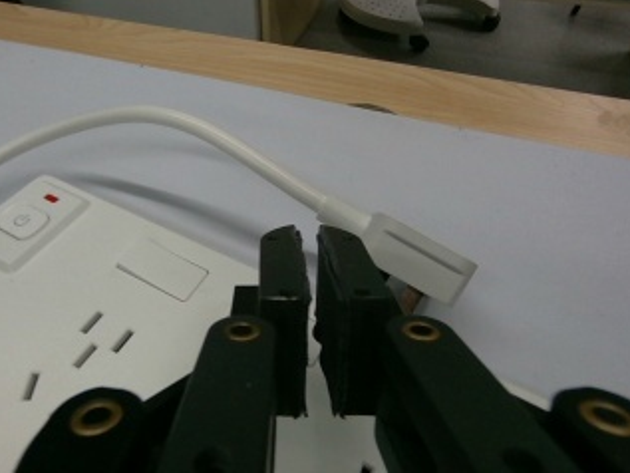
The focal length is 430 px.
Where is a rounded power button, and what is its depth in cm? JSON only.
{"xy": [22, 219], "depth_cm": 15.9}
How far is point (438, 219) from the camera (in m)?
0.189
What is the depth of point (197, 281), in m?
0.140
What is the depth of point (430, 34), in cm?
168.9
